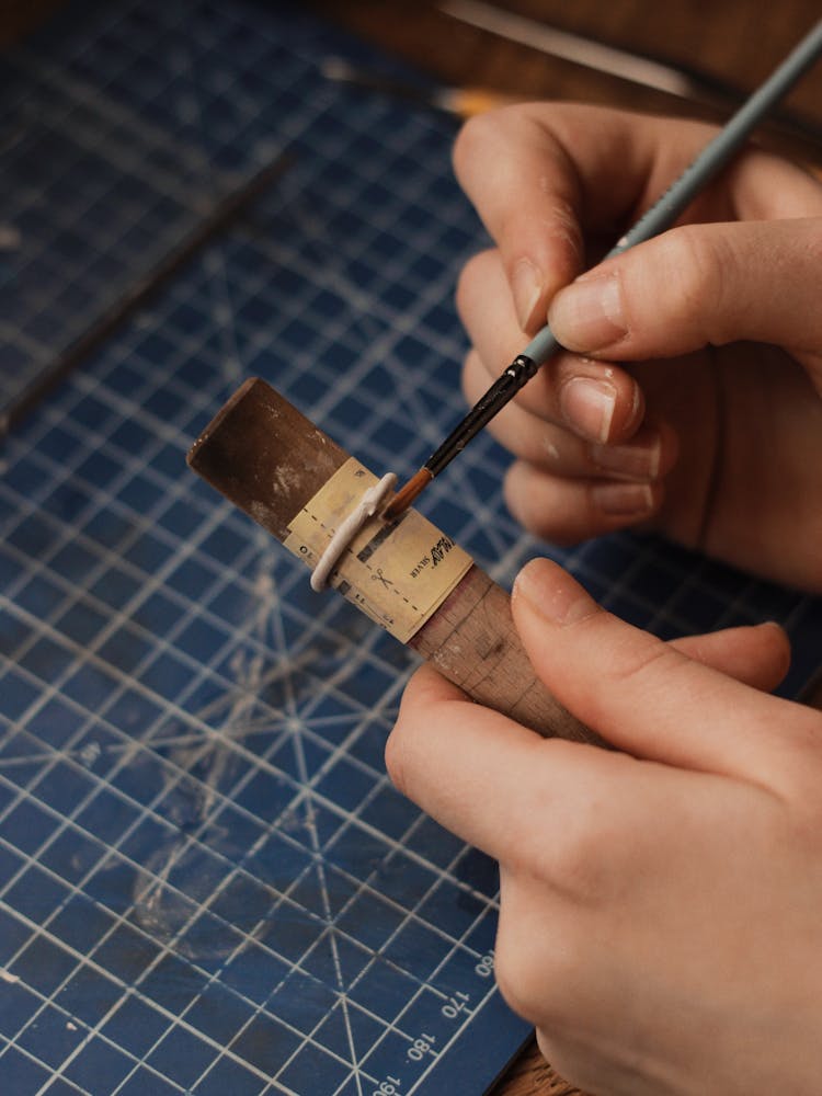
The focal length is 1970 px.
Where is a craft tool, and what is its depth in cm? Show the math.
Pixel: (294, 483)
Opposite edges: (218, 414), (600, 743)
Span in pixels = sqrt((600 - 218)^2 + (743 - 414)^2) = 504 px
Actual span: about 8.3 cm
Depth = focal length * actual span / span in pixels = 1970 * 8.3 / 504 = 32.4 cm
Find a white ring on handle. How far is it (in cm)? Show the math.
Pixel: (351, 529)
Opposite edges: (311, 589), (391, 472)
Span in pixels = sqrt((391 - 311)^2 + (589 - 472)^2) = 142 px
Actual span: about 2.3 cm
Depth = focal length * actual span / span in pixels = 1970 * 2.3 / 142 = 31.9 cm
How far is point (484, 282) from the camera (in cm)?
39.8
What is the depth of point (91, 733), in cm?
39.2
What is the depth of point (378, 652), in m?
0.405
